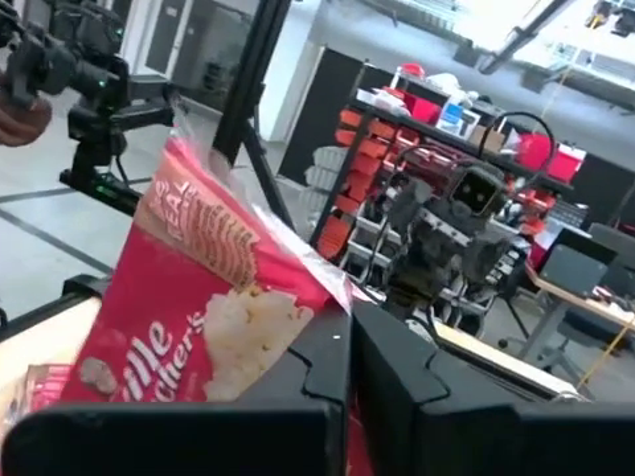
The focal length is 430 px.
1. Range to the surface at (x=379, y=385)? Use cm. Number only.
7.8
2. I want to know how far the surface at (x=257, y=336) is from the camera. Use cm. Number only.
10.5
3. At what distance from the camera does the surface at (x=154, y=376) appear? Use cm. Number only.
11.4
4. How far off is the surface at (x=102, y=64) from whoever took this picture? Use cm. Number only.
69.6
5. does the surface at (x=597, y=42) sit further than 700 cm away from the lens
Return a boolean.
False
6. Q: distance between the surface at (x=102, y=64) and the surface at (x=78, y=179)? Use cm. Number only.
20.0
